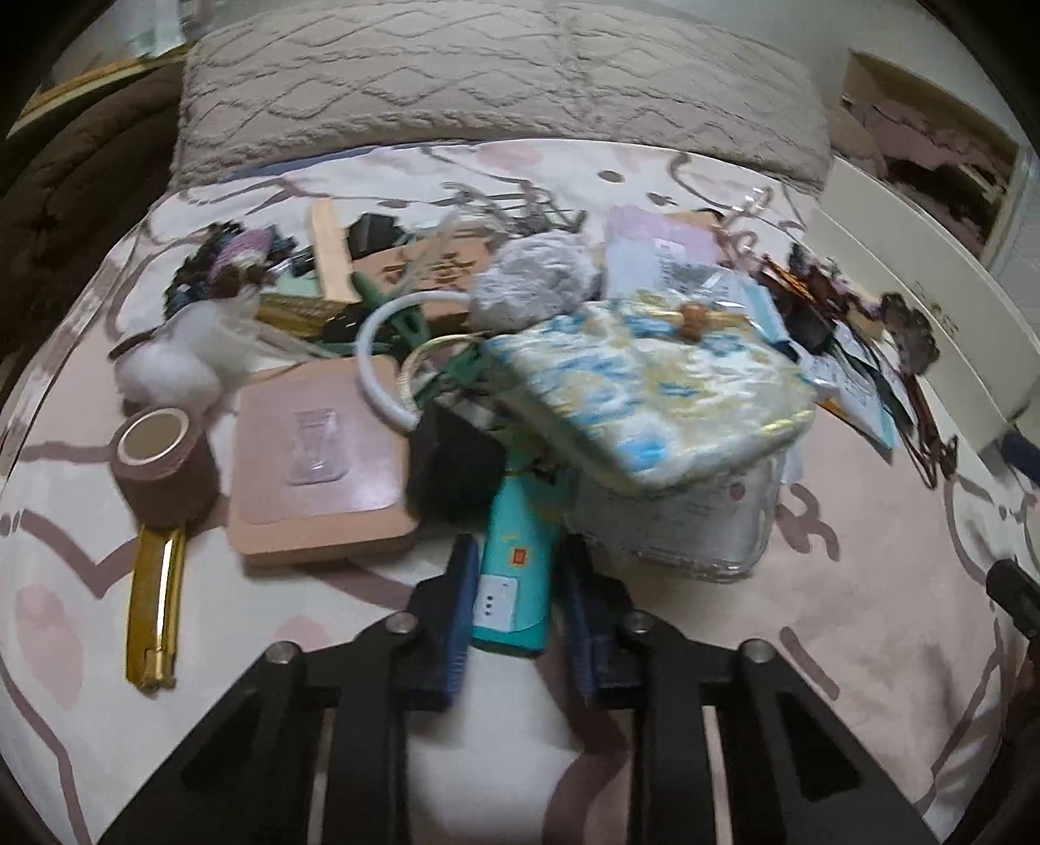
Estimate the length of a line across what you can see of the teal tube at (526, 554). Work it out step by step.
Physical span ≈ 1.9 cm
Opposite edges: (482, 550), (552, 557)
Span in pixels = √((552 - 482)² + (557 - 550)²) = 70 px
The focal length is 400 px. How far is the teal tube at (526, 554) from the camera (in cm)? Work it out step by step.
Depth = focal length × physical span / span in pixels = 400 × 1.9 / 70 = 10.9 cm
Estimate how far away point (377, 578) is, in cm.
11.0
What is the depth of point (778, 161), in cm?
51.0
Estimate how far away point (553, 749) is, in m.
0.085
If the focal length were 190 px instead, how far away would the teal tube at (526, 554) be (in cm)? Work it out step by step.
Depth = focal length × physical span / span in pixels = 190 × 1.9 / 70 = 5.2 cm
